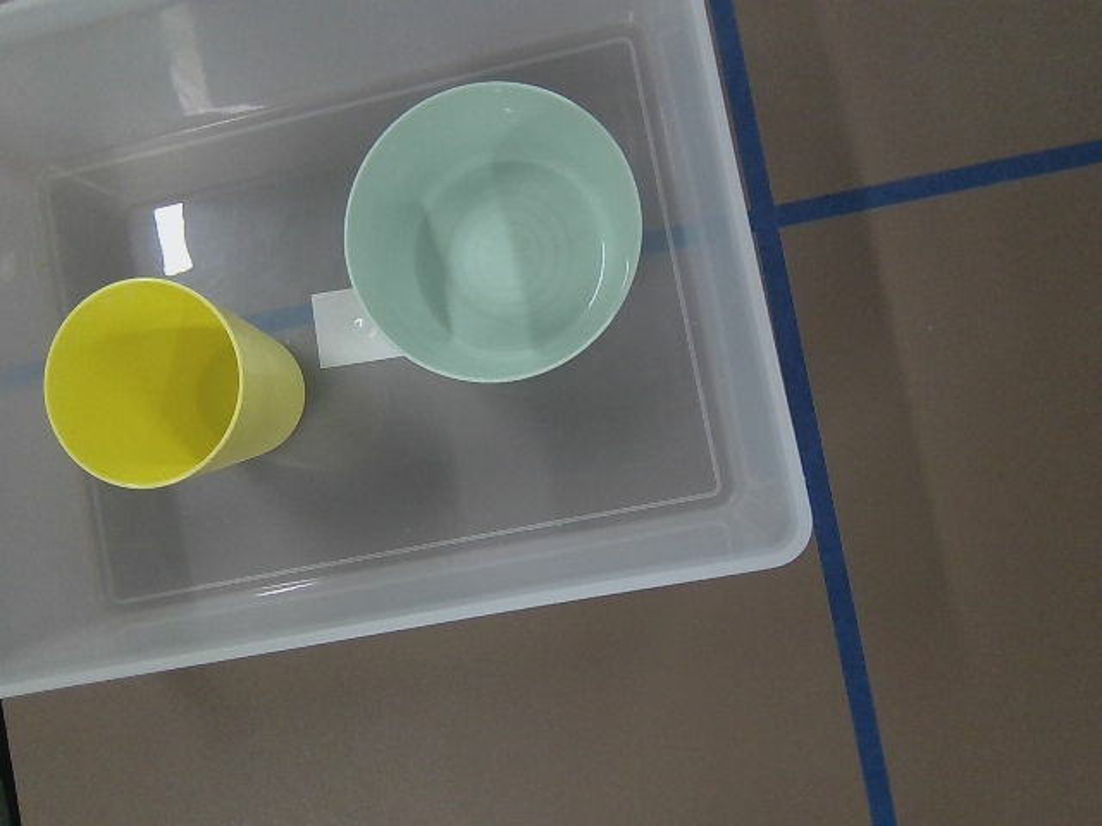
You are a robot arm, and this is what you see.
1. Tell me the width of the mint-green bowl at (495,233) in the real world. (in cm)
11.9cm
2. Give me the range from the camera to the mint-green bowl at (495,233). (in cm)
36.2cm
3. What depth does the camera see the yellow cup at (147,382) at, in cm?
33.6cm
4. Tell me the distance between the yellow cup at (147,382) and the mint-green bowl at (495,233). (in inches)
6.4in
